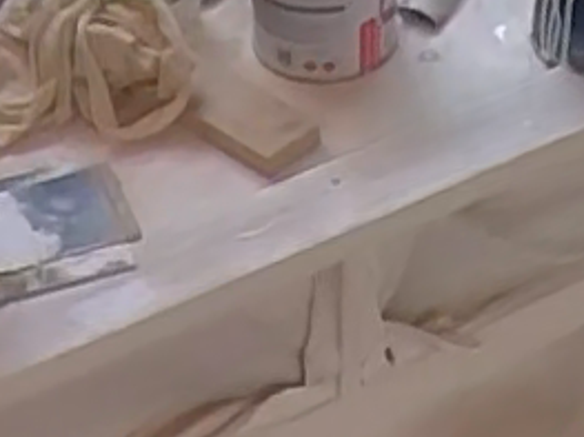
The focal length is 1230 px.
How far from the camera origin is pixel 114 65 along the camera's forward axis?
818 millimetres

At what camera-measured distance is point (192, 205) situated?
77.9 centimetres

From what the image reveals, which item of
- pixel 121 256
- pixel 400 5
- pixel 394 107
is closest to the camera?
pixel 121 256

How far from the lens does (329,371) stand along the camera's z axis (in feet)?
2.81

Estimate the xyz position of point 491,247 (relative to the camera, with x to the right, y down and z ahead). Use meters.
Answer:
(0.152, 0.022, 0.951)

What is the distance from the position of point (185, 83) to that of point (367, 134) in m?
0.12

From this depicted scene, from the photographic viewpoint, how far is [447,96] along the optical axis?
2.744ft

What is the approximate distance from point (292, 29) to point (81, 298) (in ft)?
0.83

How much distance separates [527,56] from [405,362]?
233 millimetres

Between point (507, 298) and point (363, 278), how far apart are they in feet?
0.58

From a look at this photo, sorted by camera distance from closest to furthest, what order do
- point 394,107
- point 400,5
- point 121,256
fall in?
point 121,256
point 394,107
point 400,5

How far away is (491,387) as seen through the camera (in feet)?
3.37

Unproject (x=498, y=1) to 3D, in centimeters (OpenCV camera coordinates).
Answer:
(15.4, -16.3, 92.6)

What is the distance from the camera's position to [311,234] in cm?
74.0

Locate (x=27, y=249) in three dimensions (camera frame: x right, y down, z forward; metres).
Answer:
(-0.165, 0.019, 0.761)

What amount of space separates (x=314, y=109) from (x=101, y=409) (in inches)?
9.15

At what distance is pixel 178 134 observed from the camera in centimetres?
82.2

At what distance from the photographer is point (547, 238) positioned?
0.98 metres

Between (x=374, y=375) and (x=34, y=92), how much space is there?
31.6 cm

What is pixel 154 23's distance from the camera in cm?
83.6

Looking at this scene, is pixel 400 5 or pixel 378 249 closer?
pixel 378 249

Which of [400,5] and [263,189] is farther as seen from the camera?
[400,5]
